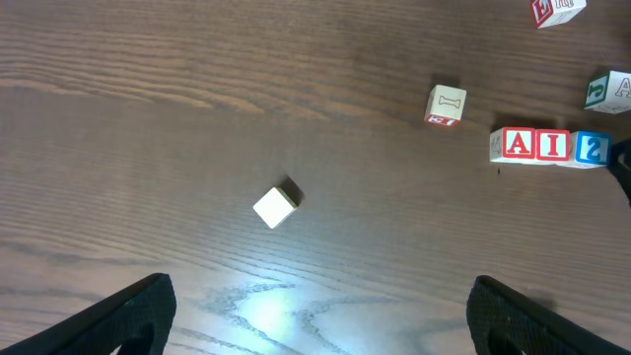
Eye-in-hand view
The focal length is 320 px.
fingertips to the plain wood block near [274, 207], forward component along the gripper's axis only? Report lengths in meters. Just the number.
0.203

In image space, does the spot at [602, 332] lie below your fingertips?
yes

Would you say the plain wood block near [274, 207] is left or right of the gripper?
left

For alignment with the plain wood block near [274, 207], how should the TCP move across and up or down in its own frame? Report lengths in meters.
0.043 left and 0.095 down

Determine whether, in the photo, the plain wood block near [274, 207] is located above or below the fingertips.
above

